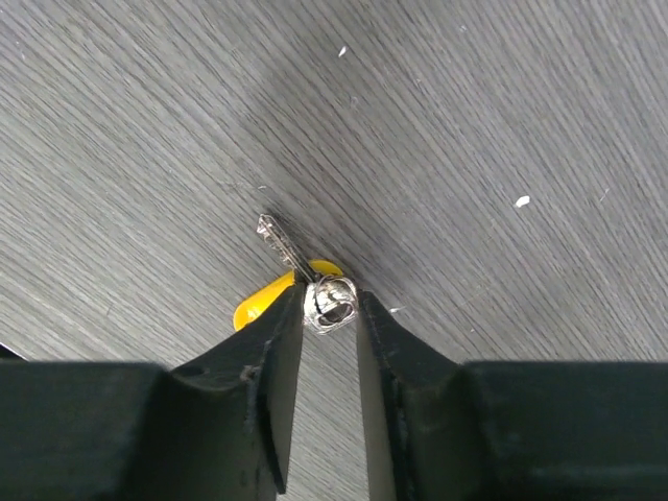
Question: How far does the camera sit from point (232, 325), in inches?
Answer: approximately 6.4 inches

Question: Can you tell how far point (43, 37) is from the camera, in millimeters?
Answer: approximately 117 millimeters

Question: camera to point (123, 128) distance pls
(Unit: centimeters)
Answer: approximately 12.9 centimeters

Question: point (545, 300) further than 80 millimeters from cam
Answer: yes

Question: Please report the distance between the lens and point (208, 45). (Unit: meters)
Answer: approximately 0.120 meters

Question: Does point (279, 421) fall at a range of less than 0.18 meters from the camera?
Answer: yes

